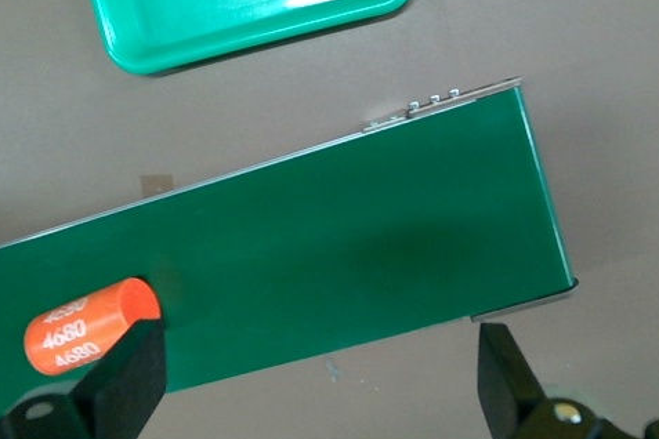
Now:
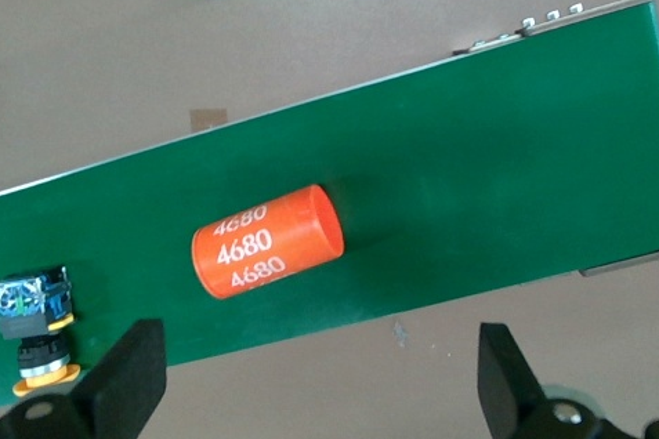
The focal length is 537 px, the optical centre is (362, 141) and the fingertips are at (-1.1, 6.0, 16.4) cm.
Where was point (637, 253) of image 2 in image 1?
[517, 301]
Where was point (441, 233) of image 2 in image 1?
[346, 286]
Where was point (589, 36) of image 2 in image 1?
[464, 117]
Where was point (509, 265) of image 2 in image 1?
[408, 313]
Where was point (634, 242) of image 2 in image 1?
[514, 291]
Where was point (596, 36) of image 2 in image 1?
[470, 117]
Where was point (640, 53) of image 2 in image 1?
[510, 130]
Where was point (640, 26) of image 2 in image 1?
[508, 108]
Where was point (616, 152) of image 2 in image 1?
[494, 214]
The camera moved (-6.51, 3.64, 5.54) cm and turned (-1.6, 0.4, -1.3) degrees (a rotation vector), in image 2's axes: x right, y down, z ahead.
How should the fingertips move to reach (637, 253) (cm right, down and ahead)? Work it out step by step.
Same point in image 1: (517, 301)
Lens distortion: small
Corrected for the turn = (517, 301) rotated by (1.6, -0.4, 1.3) degrees = (508, 288)
Disparity in x = 508 - 637 = -129 px
Pixels from centre = 508 - 362 = 146 px
Depth = (focal length · move right - pixels from centre · move ahead) / disparity = (537 · (-6.51) - 146 · 5.54) / (-129) = (-3495.87 - 808.84) / (-129) = -4304.71 / (-129) = 33.4 cm
Right of the camera ≈ 17.3 cm
Down from the camera ≈ 7.0 cm
Offset = (right, down, depth) - fingertips = (17.3, 7.0, 33.4) - (-1.1, 6.0, 16.4) = (18.4, 1.0, 17.0) cm
If I closed now, would that point be between the fingertips? no
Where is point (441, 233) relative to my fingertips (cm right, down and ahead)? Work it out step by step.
Same point in image 1: (346, 286)
Lens distortion: small
Corrected for the turn = (346, 286) rotated by (1.6, -0.4, 1.3) degrees = (339, 270)
Disparity in x = 339 - 441 = -102 px
Pixels from centre = 339 - 362 = -23 px
Depth = (focal length · move right - pixels from centre · move ahead) / disparity = (537 · (-6.51) - (-23) · 5.54) / (-102) = (-3495.87 - (-127.42)) / (-102) = -3368.45 / (-102) = 33.0 cm
Right of the camera = (x - centre x) · depth / focal length = (441 - 362) · 33.0 / 537 = 4.9 cm
Down from the camera = (y - centre y) · depth / focal length = (233 - 141) · 33.0 / 537 = 5.7 cm
Offset = (right, down, depth) - fingertips = (4.9, 5.7, 33.0) - (-1.1, 6.0, 16.4) = (6.0, -0.3, 16.6) cm
If I closed now, would that point be between the fingertips? no
